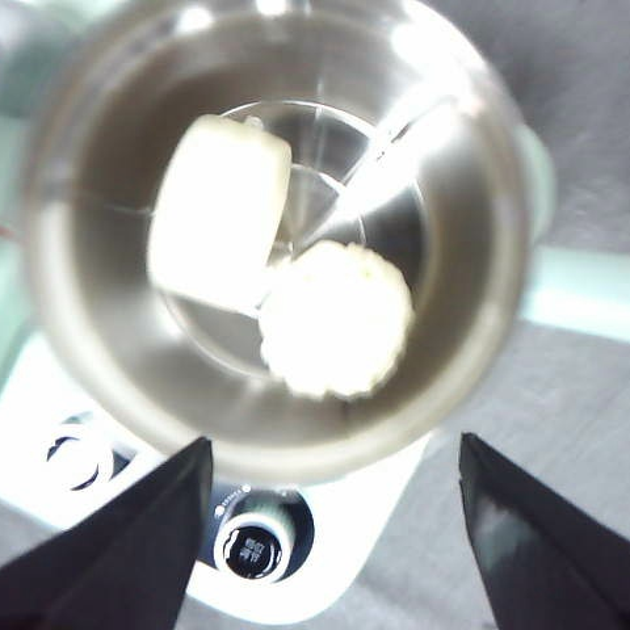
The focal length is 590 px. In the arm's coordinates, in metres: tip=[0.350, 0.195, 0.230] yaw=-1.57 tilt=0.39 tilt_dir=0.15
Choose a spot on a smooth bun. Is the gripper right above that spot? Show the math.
Smooth bun: pixel (217, 211)
Going straight down, the gripper lands at: (349, 404)
Error right in the image ~ -0.042 m
Error up in the image ~ 0.061 m
Image right, in the arm's axes = (cos(yaw), sin(yaw)) = (cos(-1.57), sin(-1.57)) = (0.001, -1.000)
Image up, in the arm's axes = (-sin(yaw), cos(yaw)) = (1.000, 0.001)
Move = error right * image right + error up * image up = -0.042 * (0.001, -1.000) + 0.061 * (1.000, 0.001) = (0.061, 0.042) m
Goal = tip + move = (0.350, 0.195) + (0.061, 0.042) = (0.411, 0.237) m
Distance to move = sqrt(0.061**2 + 0.042**2) = 0.074 m
Lined up (within 0.02 m)? 0.074 >= 0.02, so no
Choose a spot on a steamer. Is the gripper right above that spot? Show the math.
Steamer: pixel (454, 366)
Going straight down, the gripper lands at: (349, 404)
Error right in the image ~ 0.032 m
Error up in the image ~ 0.014 m
Image right, in the arm's axes = (cos(yaw), sin(yaw)) = (cos(-1.57), sin(-1.57)) = (0.001, -1.000)
Image up, in the arm's axes = (-sin(yaw), cos(yaw)) = (1.000, 0.001)
Move = error right * image right + error up * image up = 0.032 * (0.001, -1.000) + 0.014 * (1.000, 0.001) = (0.014, -0.032) m
Goal = tip + move = (0.350, 0.195) + (0.014, -0.032) = (0.364, 0.163) m
Distance to move = sqrt(0.014**2 + (-0.032)**2) = 0.035 m
Lined up (within 0.02 m)? 0.035 >= 0.02, so no
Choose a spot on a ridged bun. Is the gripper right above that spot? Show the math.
Ridged bun: pixel (336, 319)
Going straight down, the gripper lands at: (349, 404)
Error right in the image ~ -0.005 m
Error up in the image ~ 0.028 m
Image right, in the arm's axes = (cos(yaw), sin(yaw)) = (cos(-1.57), sin(-1.57)) = (0.001, -1.000)
Image up, in the arm's axes = (-sin(yaw), cos(yaw)) = (1.000, 0.001)
Move = error right * image right + error up * image up = -0.005 * (0.001, -1.000) + 0.028 * (1.000, 0.001) = (0.028, 0.005) m
Goal = tip + move = (0.350, 0.195) + (0.028, 0.005) = (0.378, 0.200) m
Distance to move = sqrt(0.028**2 + 0.005**2) = 0.028 m
Lined up (within 0.02 m)? 0.028 >= 0.02, so no
